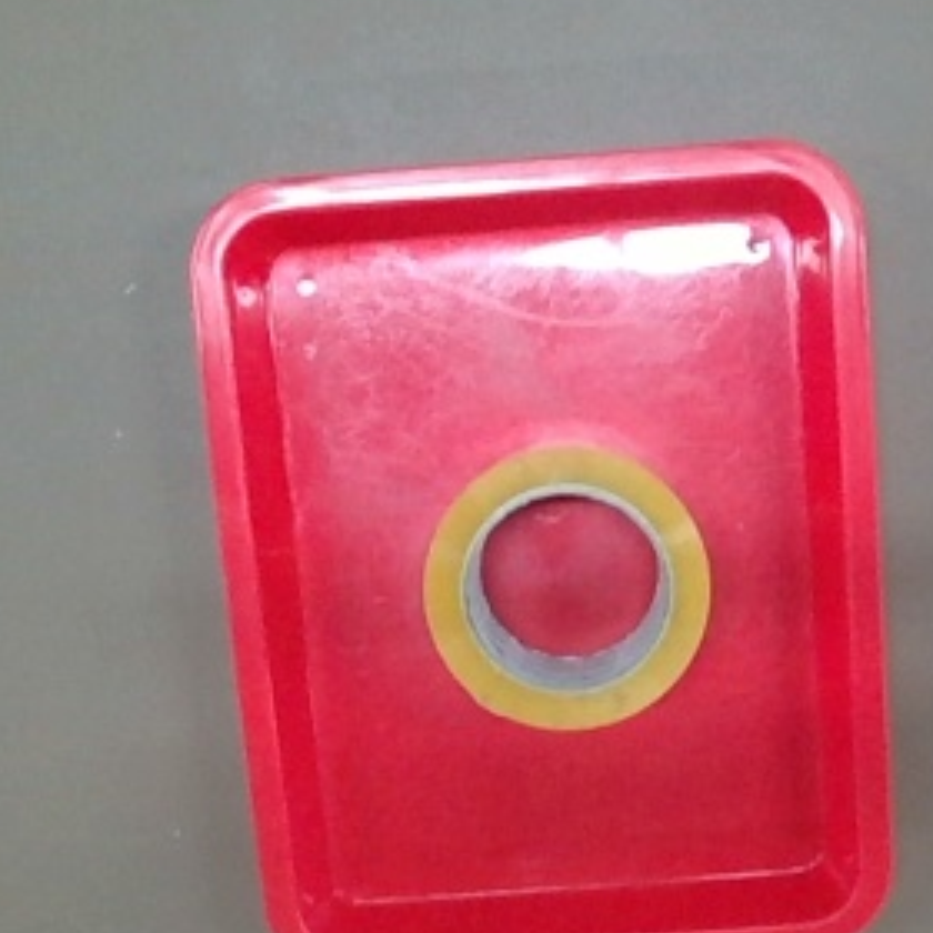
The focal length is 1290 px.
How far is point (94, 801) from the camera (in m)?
0.564
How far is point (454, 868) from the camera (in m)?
0.567
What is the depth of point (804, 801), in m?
0.562
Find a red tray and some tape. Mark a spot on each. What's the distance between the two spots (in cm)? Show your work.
Red tray: pixel (541, 408), depth ≈ 53.9 cm
Tape: pixel (551, 691), depth ≈ 50.5 cm
Difference across the image ≈ 11.4 cm
Depth difference = 53.9 - 50.5 = 3.4 cm
Straight-line distance = √(difference across the image² + depth difference²) = √(11.4² + 3.4²) = 11.9 cm
